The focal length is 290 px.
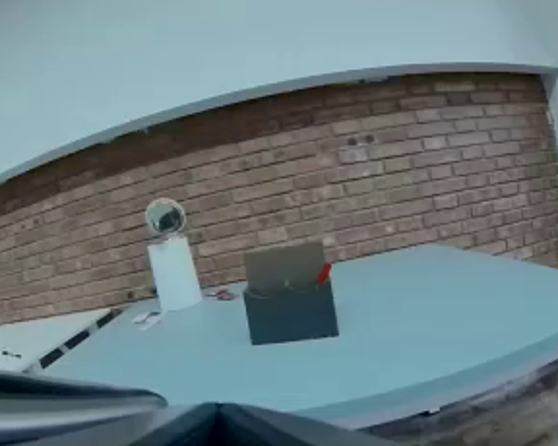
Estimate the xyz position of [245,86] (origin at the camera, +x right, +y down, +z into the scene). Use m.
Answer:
(-0.099, -0.453, 0.938)

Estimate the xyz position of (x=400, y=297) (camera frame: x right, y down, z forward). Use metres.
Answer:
(0.263, 0.153, 0.611)

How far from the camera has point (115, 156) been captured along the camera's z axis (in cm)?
101.7

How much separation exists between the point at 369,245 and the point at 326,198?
0.235 metres

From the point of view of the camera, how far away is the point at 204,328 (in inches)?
24.42

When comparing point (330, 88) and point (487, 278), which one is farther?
point (330, 88)

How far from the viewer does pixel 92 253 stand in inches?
39.65

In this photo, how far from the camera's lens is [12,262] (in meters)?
0.968

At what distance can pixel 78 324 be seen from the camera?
0.834 m

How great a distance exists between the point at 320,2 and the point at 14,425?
1274 millimetres

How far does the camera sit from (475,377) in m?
0.321

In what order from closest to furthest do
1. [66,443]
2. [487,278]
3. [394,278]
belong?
1. [66,443]
2. [487,278]
3. [394,278]

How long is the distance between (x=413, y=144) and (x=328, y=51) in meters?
0.465

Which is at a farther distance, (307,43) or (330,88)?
(330,88)

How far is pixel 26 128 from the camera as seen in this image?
0.857 m

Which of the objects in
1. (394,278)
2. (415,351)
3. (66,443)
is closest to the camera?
(66,443)

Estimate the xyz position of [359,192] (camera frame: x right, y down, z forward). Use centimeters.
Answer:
(29.7, -11.3, 110.2)

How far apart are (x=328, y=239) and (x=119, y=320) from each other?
779mm

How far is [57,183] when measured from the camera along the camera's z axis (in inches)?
39.04

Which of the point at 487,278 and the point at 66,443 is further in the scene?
the point at 487,278

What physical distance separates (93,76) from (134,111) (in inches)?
8.95

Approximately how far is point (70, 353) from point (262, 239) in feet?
2.396

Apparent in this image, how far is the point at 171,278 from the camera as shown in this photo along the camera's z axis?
2.658 ft
